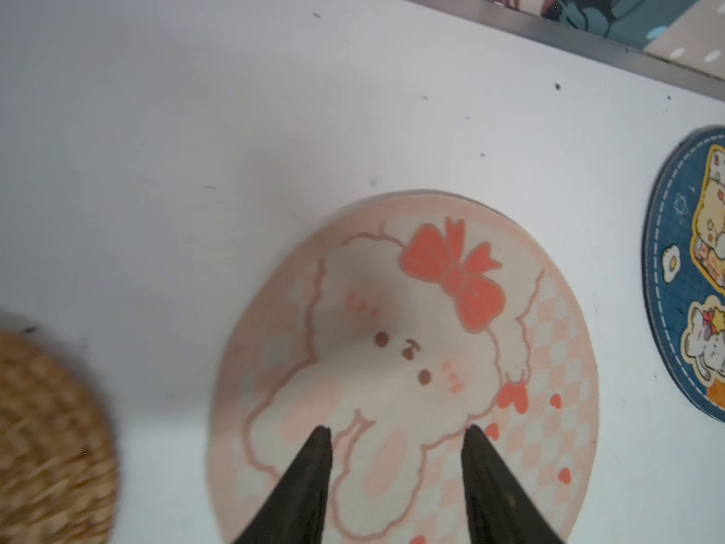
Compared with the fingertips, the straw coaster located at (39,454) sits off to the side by 11 centimeters left.
